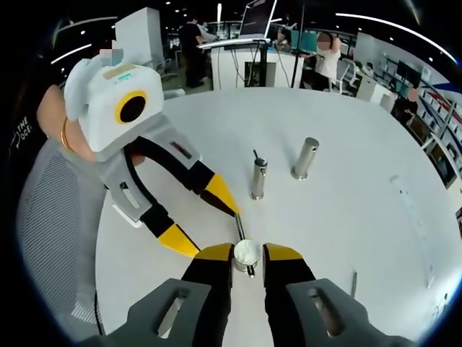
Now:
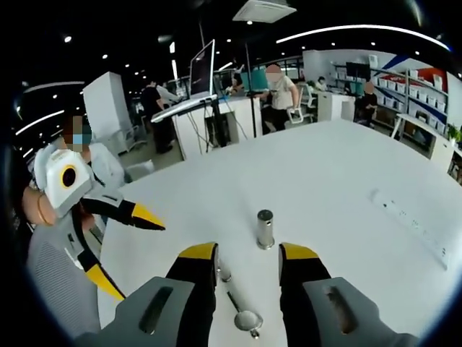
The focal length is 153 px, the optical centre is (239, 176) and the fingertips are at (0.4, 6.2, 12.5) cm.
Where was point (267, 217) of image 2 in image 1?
[314, 144]
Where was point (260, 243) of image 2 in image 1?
[295, 173]
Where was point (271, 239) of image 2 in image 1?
[305, 172]
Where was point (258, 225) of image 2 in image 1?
[302, 150]
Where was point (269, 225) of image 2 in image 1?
[313, 153]
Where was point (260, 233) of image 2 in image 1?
[298, 162]
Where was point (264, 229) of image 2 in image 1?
[306, 156]
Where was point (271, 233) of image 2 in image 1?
[309, 165]
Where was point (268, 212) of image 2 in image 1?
[314, 141]
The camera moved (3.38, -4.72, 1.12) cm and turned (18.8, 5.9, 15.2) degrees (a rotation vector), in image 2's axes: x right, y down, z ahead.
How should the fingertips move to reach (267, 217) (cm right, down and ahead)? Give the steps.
In image 1: (314, 144)
Lens distortion: too large to triangulate
Depth ≈ 17.2 cm
Right of the camera ≈ 3.2 cm
Down from the camera ≈ 4.8 cm
From the fingertips = (right, down, depth) − fingertips = (3.2, 4.8, 17.2) − (0.4, 6.2, 12.5) = (2.8, -1.4, 4.7) cm
If I closed now, would that point be between the fingertips? no
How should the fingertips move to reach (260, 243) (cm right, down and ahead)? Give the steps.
In image 1: (295, 173)
Lens distortion: too large to triangulate
Depth ≈ 20.4 cm
Right of the camera ≈ 3.0 cm
Down from the camera ≈ 9.7 cm
From the fingertips = (right, down, depth) − fingertips = (3.0, 9.7, 20.4) − (0.4, 6.2, 12.5) = (2.6, 3.5, 7.9) cm
If I closed now, would that point be between the fingertips? no
